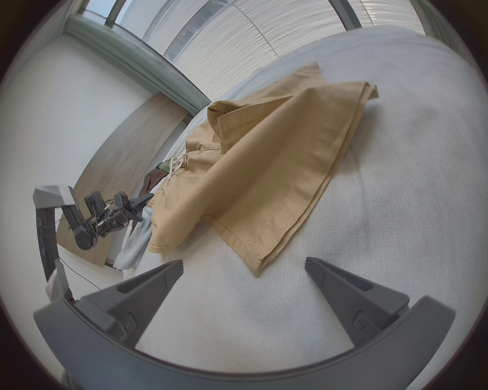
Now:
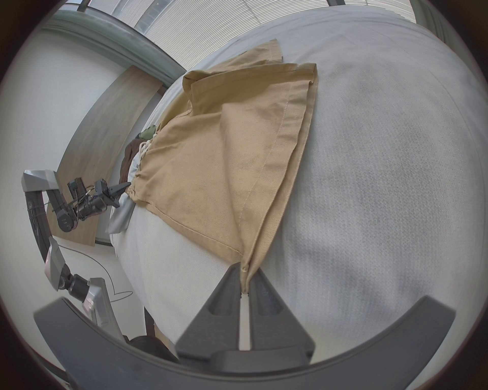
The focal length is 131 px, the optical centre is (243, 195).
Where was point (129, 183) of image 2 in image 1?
[143, 220]
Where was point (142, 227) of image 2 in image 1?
hidden
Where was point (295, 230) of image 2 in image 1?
moved
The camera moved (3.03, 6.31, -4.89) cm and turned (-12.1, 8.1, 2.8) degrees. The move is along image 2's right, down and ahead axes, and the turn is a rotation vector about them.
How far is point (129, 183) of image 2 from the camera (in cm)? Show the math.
Same point in image 1: (143, 220)
Lens distortion: too large to triangulate
Estimated depth ≈ 35.8 cm
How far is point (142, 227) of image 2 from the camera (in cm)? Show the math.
Same point in image 1: hidden, so can't triangulate
Estimated depth ≈ 26.0 cm
